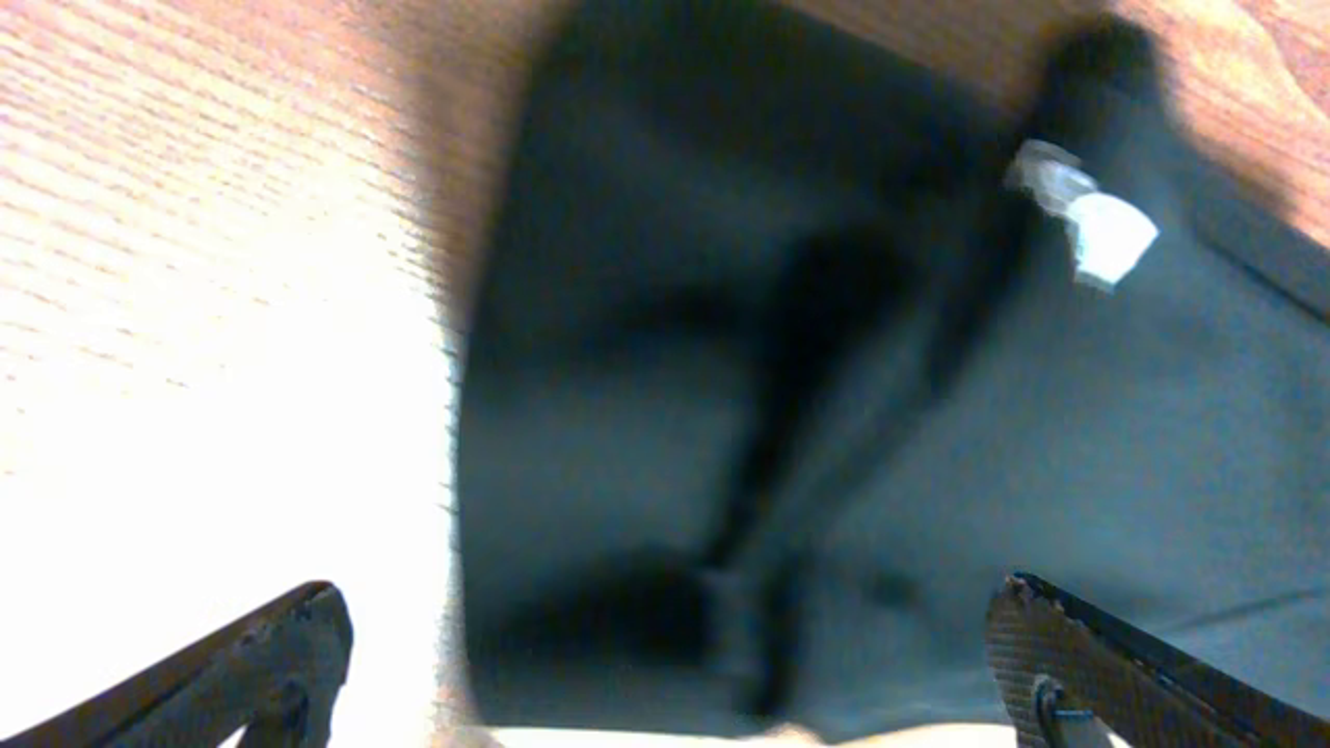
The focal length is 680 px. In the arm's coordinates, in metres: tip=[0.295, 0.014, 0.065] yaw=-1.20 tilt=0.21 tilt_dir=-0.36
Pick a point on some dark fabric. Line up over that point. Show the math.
Dark fabric: at (815, 408)
Where the gripper would land: (623, 422)
Offset right in the picture ≈ 0.048 m
Offset up in the picture ≈ 0.003 m
Picture right, in the arm's axes = (cos(yaw), sin(yaw)) = (cos(-1.20), sin(-1.20)) = (0.362, -0.932)
Picture up, in the arm's axes = (-sin(yaw), cos(yaw)) = (0.932, 0.362)
Move = offset right × picture right + offset up × picture up = 0.048 × (0.362, -0.932) + 0.003 × (0.932, 0.362) = (0.020, -0.044) m
Target = tip + move = (0.295, 0.014) + (0.020, -0.044) = (0.315, -0.030) m
Length of the move = √(0.020² + (-0.044)²) = 0.048 m
Already lined up (within 0.02 m)? 0.048 ≥ 0.02, so no
